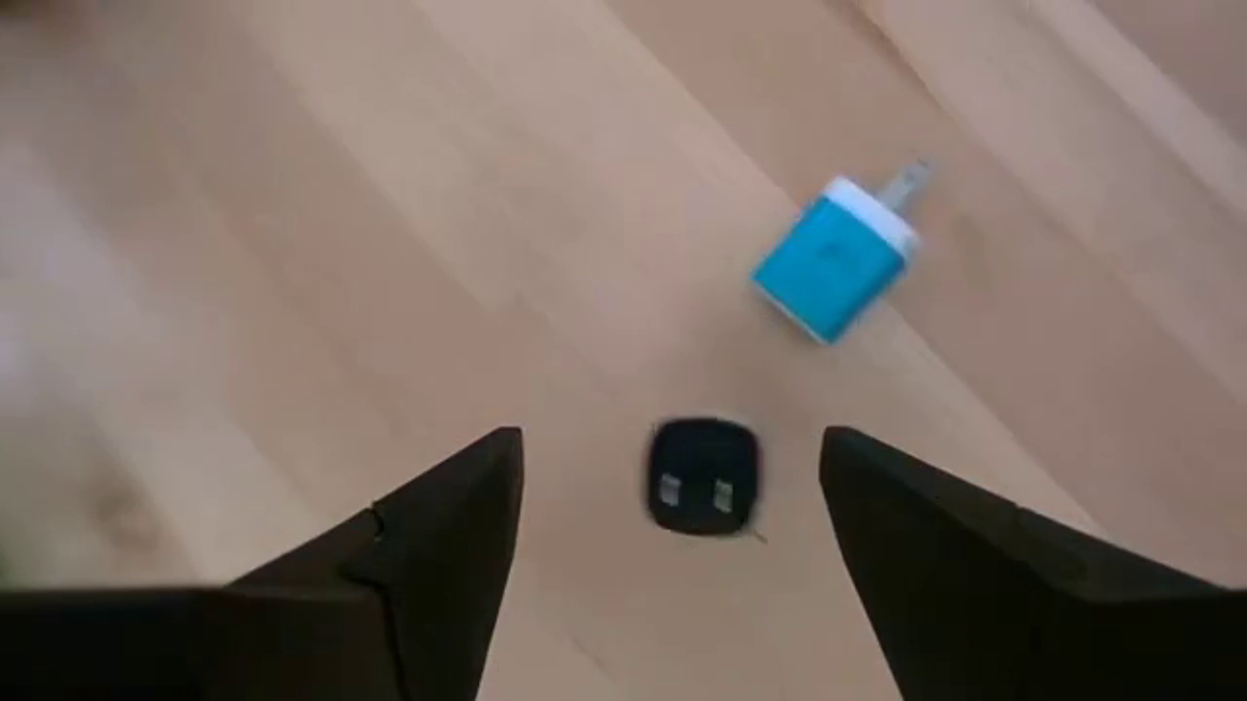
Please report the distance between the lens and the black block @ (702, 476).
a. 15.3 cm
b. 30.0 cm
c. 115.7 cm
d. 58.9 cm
a
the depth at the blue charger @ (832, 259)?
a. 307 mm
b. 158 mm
b
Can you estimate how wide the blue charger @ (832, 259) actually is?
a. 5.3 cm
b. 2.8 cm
b
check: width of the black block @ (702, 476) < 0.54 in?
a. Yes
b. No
b
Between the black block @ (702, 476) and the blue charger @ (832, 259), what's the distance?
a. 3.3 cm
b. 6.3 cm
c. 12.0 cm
b
